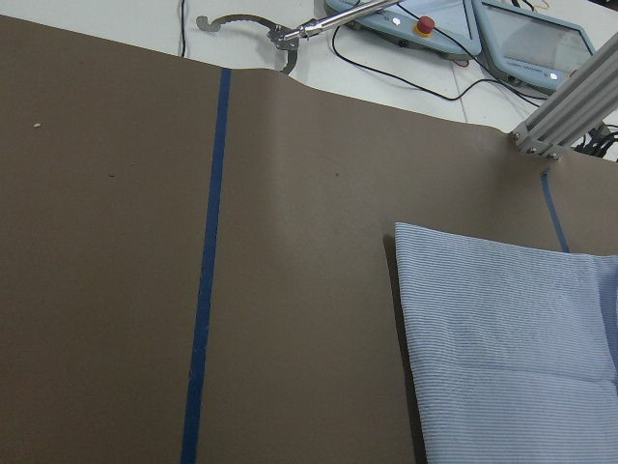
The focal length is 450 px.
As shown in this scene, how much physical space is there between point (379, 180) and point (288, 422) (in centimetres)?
25.8

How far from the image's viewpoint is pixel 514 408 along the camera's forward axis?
38.3 centimetres

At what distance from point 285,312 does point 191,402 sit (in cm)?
9.8

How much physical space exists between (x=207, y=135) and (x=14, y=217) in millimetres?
174

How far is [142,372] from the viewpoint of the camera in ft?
1.015

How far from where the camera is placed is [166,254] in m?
0.356

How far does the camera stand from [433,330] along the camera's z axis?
1.303ft

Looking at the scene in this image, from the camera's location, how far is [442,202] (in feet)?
1.585

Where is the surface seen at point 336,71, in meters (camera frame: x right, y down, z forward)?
(0.042, -0.256, 0.703)

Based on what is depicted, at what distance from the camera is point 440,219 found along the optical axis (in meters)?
0.470

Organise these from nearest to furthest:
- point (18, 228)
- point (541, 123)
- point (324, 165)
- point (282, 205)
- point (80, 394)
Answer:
1. point (80, 394)
2. point (18, 228)
3. point (282, 205)
4. point (324, 165)
5. point (541, 123)

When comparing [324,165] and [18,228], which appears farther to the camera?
[324,165]

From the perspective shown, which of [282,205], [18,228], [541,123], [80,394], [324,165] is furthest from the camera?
[541,123]

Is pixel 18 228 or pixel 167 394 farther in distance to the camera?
pixel 18 228

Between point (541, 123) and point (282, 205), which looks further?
point (541, 123)

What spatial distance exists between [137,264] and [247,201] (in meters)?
0.110

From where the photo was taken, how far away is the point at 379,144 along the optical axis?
49.5 cm

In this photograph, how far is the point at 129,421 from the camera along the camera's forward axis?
293 mm

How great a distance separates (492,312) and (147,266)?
315 millimetres

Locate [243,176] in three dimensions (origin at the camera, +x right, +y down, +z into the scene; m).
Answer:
(-0.061, -0.054, 0.416)

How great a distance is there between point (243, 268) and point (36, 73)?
256 millimetres

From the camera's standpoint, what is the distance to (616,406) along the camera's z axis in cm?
41.9

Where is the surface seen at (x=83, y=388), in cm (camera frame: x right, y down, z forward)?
(-14.8, 10.1, 29.4)
